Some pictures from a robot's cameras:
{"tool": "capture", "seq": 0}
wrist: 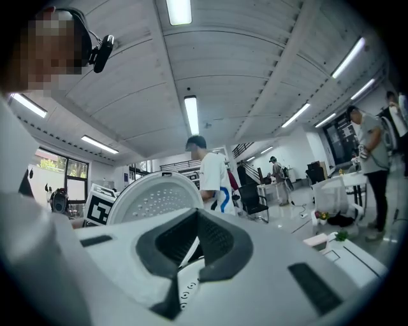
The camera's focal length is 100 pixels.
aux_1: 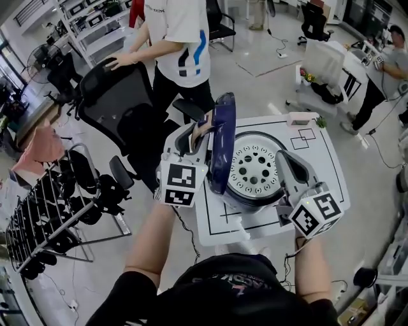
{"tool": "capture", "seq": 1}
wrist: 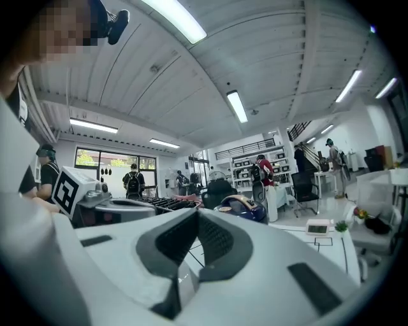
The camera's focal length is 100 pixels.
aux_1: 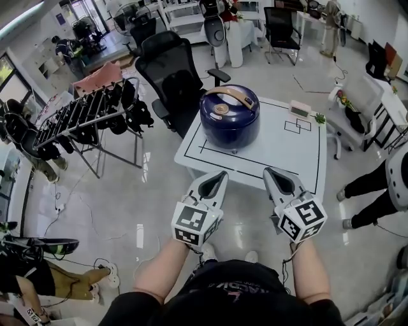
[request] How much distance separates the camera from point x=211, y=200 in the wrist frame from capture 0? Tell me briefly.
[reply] The depth is 2.6 ft.
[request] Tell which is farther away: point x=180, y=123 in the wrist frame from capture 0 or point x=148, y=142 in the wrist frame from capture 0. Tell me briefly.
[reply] Point x=148, y=142 in the wrist frame from capture 0 is deeper.
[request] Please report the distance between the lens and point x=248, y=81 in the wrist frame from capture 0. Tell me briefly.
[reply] Looks like 4.6 ft.
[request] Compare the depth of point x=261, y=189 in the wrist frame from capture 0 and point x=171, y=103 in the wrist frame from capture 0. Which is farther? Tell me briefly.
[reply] That would be point x=261, y=189 in the wrist frame from capture 0.
